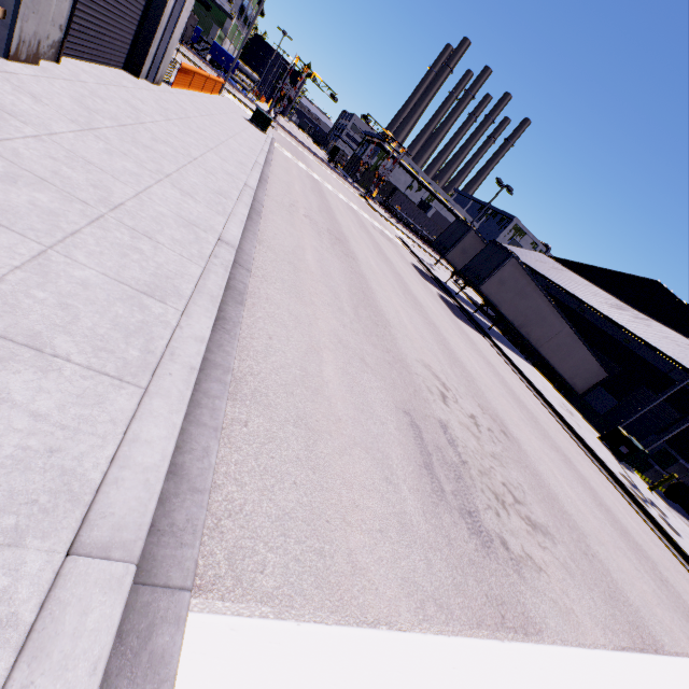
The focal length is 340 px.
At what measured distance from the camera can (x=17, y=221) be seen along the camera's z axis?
3195 mm

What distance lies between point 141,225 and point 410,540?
16.7 feet

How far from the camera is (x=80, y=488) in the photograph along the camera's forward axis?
196cm

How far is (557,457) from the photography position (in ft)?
34.4

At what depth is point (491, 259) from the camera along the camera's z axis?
2117 cm

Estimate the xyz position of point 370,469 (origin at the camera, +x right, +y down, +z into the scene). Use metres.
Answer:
(0.32, 1.54, 4.23)

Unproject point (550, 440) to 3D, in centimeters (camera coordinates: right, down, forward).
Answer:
(691, 323, 1154)

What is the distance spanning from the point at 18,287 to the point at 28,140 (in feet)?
10.1

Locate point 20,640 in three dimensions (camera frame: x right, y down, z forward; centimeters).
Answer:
(-135, 123, 144)

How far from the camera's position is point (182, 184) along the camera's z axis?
6660 millimetres

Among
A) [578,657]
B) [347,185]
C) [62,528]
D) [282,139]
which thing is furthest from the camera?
[347,185]

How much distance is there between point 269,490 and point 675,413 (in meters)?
30.8

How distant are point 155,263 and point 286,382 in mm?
2131

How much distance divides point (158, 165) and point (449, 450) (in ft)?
24.9

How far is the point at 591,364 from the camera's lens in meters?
26.3

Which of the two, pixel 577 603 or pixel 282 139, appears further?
pixel 282 139

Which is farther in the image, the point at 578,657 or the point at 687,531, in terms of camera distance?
the point at 687,531

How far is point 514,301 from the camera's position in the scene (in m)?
22.0

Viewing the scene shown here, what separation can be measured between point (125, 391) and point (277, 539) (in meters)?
1.66

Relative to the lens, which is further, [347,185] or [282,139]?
[347,185]

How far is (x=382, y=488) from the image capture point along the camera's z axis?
4.11 metres

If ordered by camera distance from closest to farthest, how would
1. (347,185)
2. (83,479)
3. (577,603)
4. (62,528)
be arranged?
(62,528) → (83,479) → (577,603) → (347,185)

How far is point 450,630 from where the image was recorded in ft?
10.5
